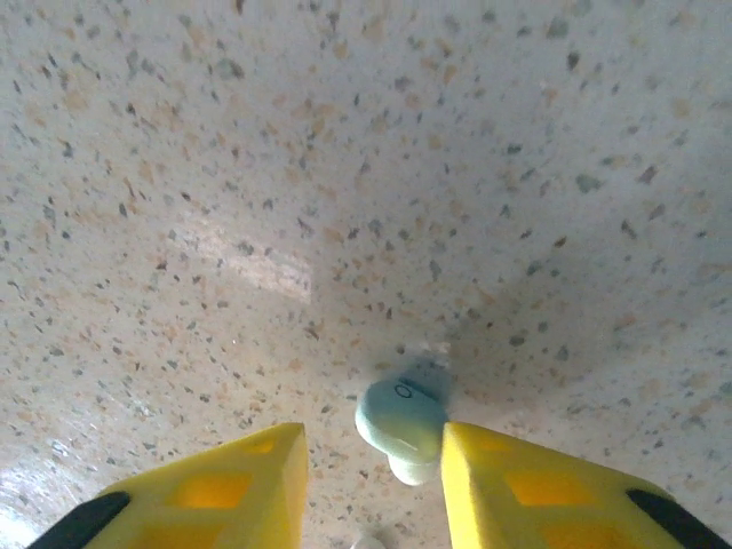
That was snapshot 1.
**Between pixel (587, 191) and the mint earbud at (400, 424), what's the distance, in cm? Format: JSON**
{"result_cm": 5.9}

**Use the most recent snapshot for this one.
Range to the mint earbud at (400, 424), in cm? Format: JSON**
{"result_cm": 9.4}

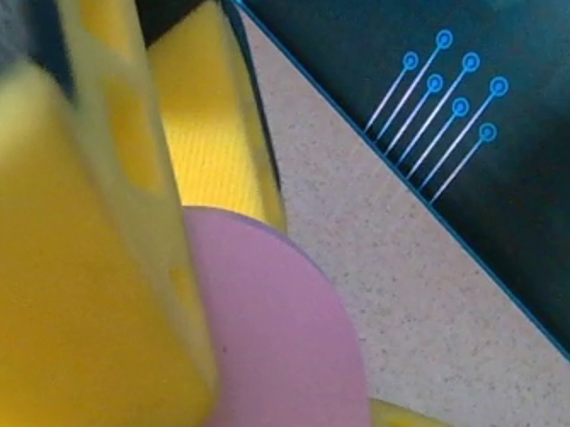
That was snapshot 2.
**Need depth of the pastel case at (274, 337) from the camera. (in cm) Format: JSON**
{"result_cm": 7.4}

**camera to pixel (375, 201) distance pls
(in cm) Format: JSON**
{"result_cm": 65.4}

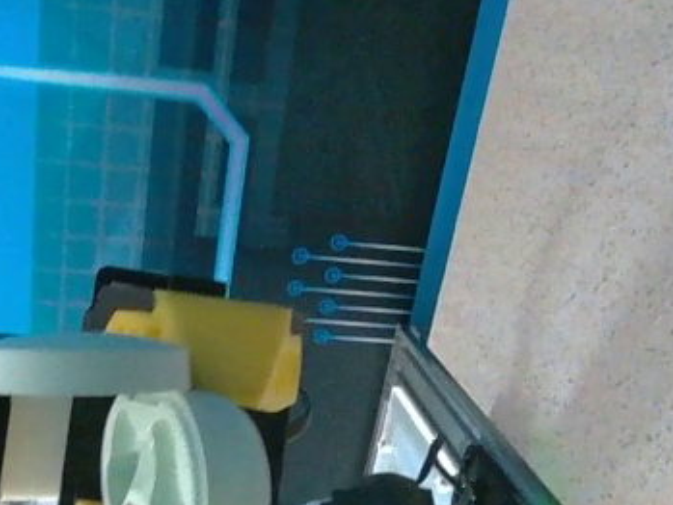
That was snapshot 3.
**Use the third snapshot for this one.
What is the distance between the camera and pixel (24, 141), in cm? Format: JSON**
{"result_cm": 70.0}

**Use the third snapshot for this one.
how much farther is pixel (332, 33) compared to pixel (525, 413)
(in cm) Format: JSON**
{"result_cm": 14.2}

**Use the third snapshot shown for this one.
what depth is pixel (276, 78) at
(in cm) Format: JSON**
{"result_cm": 74.6}

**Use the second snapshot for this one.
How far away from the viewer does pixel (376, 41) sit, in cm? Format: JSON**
{"result_cm": 72.7}

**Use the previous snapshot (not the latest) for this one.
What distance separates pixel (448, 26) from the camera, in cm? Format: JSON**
{"result_cm": 66.2}

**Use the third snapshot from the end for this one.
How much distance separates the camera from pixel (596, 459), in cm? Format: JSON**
{"result_cm": 10.3}

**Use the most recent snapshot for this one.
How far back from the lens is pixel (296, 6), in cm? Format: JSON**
{"result_cm": 72.9}

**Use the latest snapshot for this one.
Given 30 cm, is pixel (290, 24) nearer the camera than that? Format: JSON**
{"result": false}

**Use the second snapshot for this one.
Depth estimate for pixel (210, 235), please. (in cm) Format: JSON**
{"result_cm": 7.7}

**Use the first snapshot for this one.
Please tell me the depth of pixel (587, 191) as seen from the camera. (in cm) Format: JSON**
{"result_cm": 8.1}

